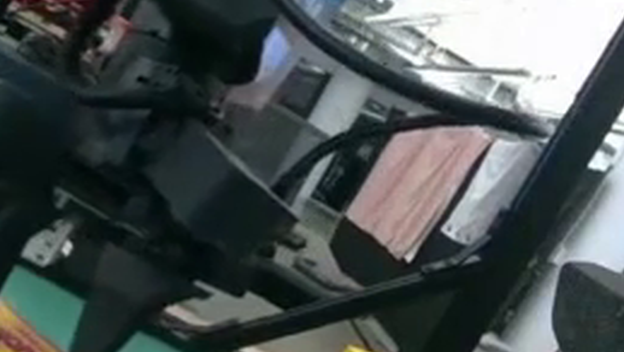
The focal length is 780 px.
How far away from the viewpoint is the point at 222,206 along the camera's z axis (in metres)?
0.296

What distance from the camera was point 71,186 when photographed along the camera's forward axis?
31.6 centimetres

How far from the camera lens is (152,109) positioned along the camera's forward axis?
316 mm

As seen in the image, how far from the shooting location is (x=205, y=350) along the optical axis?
78.3 centimetres

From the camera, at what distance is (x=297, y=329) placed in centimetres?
81.9

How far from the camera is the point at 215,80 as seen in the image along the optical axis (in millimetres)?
339

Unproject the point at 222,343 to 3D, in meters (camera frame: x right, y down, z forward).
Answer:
(-0.093, 0.170, 0.791)

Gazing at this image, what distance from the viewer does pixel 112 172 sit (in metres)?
0.313

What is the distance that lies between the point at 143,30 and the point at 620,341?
276mm

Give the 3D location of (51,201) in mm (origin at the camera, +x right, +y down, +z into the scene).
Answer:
(-101, 10, 292)

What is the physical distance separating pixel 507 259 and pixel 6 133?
0.592 m

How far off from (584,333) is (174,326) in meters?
0.712

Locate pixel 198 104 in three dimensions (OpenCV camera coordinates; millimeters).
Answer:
(-48, -30, 322)

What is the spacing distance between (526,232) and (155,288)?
502 millimetres

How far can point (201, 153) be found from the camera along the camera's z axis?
0.304m

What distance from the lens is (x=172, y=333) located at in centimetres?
77.8
